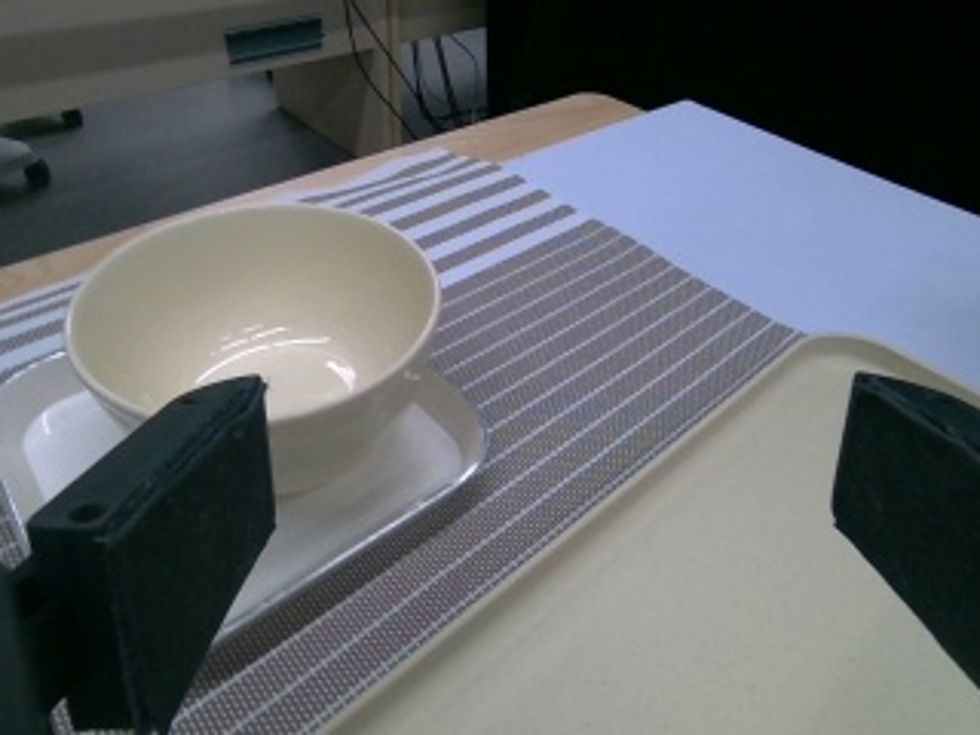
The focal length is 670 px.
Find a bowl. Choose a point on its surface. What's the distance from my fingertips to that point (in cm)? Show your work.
Where the fingertips would meet: pixel (539, 411), depth ≈ 11.4 cm
Bowl: pixel (283, 292), depth ≈ 27.4 cm
Ahead = object depth - fingertip depth = 27.4 - 11.4 = 16.0 cm
Right of the fingertips ≈ -9.2 cm
Down from the fingertips ≈ -3.8 cm
Straight-line distance = √(ahead² + right² + down²) = √(16.0² + (-9.2)² + (-3.8)²) = 18.8 cm
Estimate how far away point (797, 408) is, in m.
0.293
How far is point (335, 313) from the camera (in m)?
0.279
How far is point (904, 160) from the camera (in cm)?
103.0
